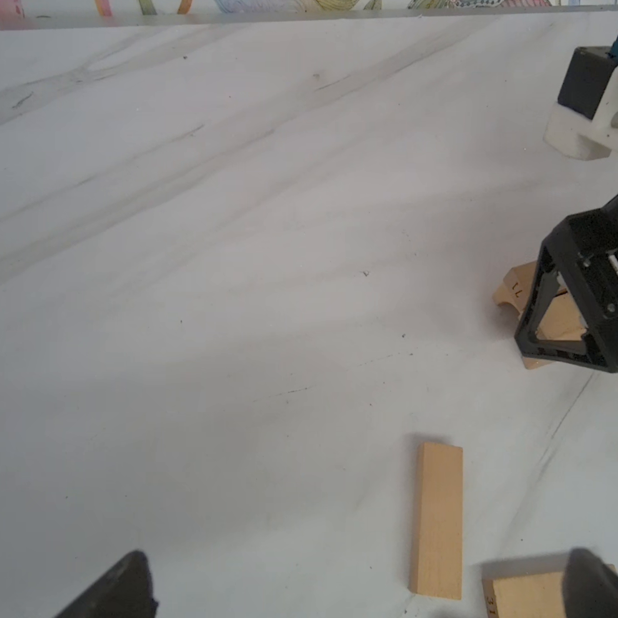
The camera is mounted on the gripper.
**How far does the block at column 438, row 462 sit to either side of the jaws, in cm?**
right by 5 centimetres

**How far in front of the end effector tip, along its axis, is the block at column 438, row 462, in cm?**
approx. 13 centimetres

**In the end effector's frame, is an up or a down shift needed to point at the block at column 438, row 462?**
down

